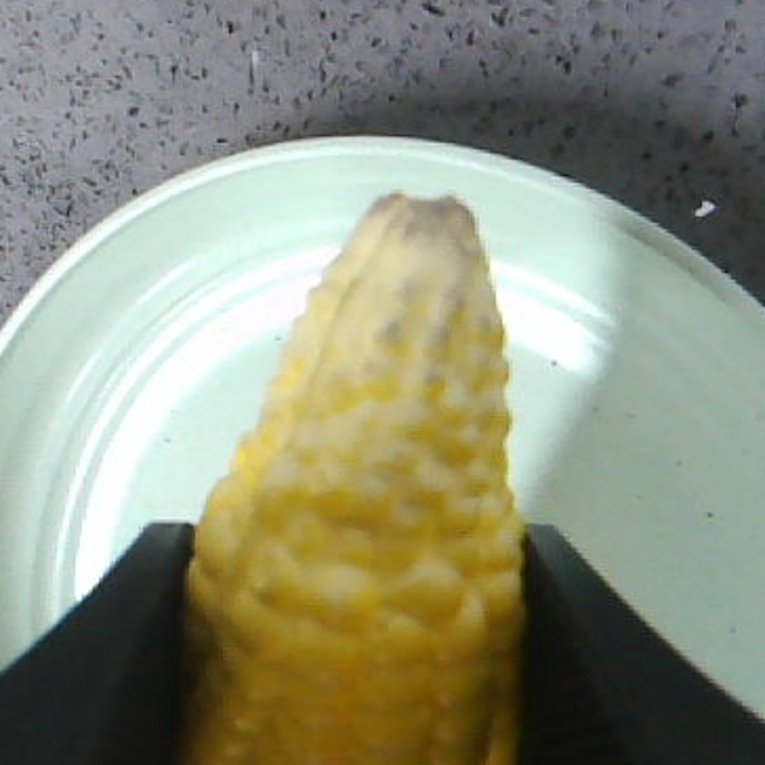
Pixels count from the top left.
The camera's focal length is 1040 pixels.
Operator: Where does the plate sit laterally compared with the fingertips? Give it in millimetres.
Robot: Right 53 mm.
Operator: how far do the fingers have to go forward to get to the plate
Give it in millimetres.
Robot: ~47 mm.
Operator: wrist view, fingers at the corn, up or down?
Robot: Up.
